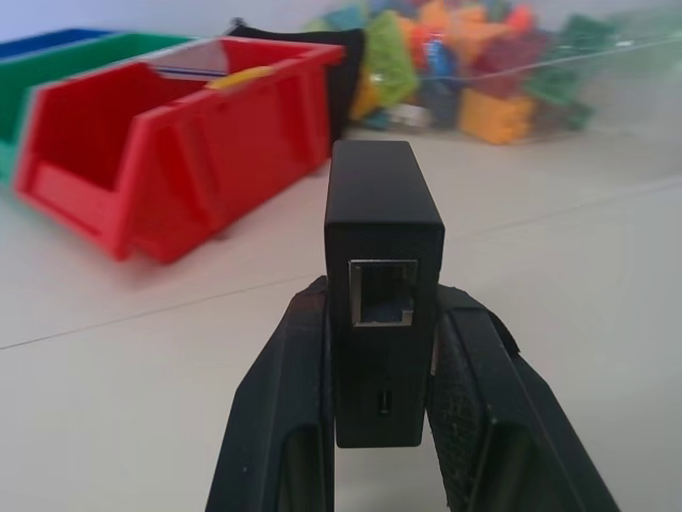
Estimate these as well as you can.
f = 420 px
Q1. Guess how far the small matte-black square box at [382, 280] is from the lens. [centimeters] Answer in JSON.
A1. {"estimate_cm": 7.3}

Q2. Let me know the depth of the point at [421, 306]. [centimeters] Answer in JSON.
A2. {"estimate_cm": 7.4}

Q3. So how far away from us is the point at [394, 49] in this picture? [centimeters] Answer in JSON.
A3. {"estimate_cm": 33.3}

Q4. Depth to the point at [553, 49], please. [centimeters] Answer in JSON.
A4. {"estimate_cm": 29.8}

